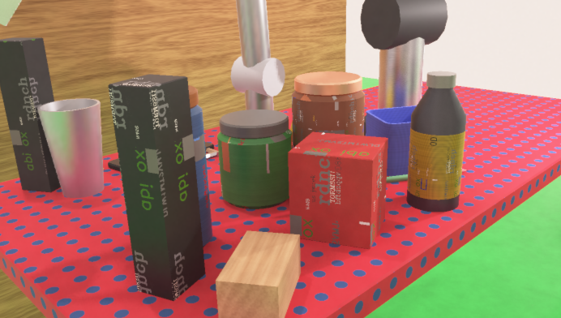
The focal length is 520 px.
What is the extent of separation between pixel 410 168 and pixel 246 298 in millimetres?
275

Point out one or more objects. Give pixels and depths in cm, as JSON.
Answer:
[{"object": "cup", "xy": [74, 144], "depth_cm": 61.4}, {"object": "bottle", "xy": [436, 146], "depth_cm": 54.6}, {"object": "box", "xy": [23, 105], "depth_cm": 62.9}]

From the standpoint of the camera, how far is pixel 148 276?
42.9 cm

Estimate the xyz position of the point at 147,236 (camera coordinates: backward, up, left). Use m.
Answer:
(-0.415, -0.061, 0.105)

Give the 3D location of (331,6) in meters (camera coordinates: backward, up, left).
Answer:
(-1.369, 0.398, -0.133)

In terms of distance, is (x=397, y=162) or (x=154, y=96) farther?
(x=397, y=162)

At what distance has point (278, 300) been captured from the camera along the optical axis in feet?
1.235

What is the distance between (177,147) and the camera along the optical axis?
0.405 metres

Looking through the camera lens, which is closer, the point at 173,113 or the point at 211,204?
the point at 173,113

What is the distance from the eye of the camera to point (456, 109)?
0.541 meters

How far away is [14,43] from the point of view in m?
0.603

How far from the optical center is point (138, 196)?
406 mm

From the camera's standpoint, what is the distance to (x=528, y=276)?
6.395 feet

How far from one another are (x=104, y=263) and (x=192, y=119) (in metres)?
0.160

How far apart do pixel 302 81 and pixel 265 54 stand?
0.168 m

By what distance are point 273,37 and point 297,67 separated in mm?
113

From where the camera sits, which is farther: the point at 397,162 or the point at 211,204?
the point at 397,162

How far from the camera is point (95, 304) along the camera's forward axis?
0.425m
